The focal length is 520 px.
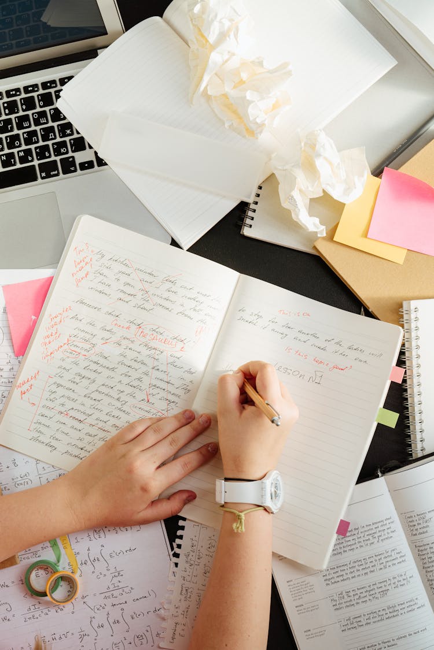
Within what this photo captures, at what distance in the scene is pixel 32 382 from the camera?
2.48ft

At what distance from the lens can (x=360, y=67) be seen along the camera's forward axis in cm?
77

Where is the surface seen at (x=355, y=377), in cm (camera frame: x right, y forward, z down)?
(20, 74, 7)

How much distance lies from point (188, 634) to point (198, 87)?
2.51 ft

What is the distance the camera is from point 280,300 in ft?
2.50

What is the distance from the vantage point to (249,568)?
0.65m

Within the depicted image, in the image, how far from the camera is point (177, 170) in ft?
2.52

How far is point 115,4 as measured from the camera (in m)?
0.74

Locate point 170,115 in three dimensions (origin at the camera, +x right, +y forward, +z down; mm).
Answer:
(-69, 779, -313)

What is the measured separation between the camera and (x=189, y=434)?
0.72 meters

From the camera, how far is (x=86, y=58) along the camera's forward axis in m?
0.80

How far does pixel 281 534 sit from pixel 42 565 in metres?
0.34

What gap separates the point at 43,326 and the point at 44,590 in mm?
367

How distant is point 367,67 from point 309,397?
49 centimetres

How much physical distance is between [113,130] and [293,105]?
0.27 m

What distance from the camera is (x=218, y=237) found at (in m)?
0.79

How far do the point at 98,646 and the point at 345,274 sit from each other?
0.62m

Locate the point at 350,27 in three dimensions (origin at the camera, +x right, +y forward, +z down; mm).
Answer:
(200, 780, -444)
